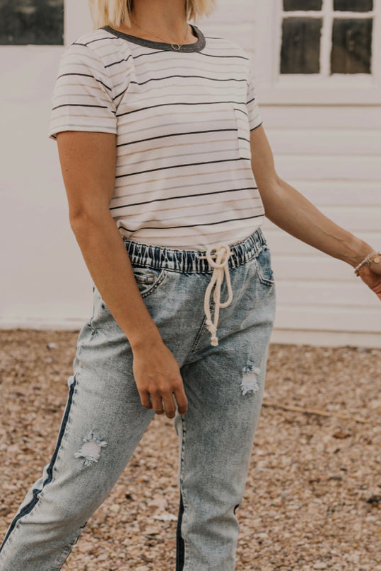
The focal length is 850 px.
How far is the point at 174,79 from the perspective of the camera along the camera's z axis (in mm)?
1830

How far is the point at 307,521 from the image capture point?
11.0ft

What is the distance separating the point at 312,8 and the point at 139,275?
4.35 metres

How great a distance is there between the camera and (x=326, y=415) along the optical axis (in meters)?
4.55

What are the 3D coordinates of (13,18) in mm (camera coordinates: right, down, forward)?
(-1227, -1848, 5889)

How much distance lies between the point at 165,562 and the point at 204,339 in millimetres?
1415

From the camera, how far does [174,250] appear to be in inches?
71.9

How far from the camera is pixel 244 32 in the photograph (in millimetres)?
5627

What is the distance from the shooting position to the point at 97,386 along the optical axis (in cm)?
187

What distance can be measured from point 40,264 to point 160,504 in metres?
2.96

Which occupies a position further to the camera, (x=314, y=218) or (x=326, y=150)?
(x=326, y=150)

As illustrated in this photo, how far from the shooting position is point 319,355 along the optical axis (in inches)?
223

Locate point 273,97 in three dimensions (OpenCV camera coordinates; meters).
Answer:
(0.54, -1.23, 5.61)

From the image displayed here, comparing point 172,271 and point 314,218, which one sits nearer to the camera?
point 172,271

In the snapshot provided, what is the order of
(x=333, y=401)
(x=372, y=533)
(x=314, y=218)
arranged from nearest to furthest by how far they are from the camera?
1. (x=314, y=218)
2. (x=372, y=533)
3. (x=333, y=401)

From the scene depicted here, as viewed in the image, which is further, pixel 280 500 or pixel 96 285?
pixel 280 500

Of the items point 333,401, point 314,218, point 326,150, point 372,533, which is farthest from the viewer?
point 326,150

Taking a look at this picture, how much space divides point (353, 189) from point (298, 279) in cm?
70

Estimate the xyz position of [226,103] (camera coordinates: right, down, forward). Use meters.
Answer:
(0.08, -0.40, 1.89)

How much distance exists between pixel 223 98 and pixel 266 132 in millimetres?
3874

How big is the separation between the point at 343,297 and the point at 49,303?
2079 millimetres

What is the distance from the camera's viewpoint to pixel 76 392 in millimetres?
1913

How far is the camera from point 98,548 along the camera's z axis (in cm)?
309
